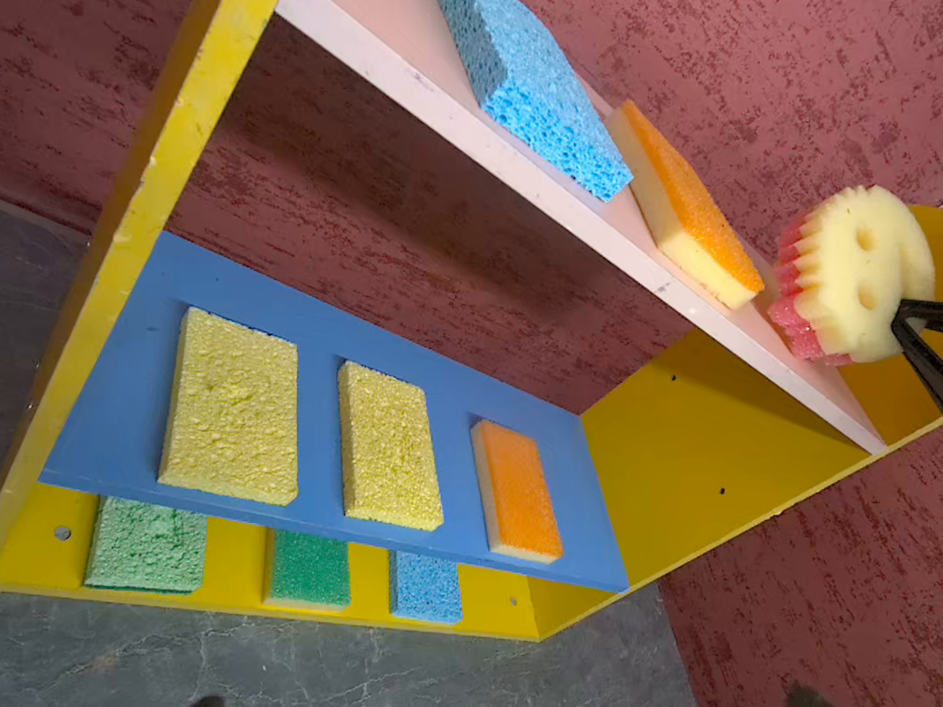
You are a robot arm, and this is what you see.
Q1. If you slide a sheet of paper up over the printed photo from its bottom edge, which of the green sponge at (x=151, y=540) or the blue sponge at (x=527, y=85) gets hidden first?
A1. The green sponge.

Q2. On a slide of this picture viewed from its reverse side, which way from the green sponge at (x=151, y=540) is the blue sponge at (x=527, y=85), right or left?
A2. Left.

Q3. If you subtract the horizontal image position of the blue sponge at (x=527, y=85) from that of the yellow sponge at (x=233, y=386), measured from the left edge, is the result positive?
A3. No.

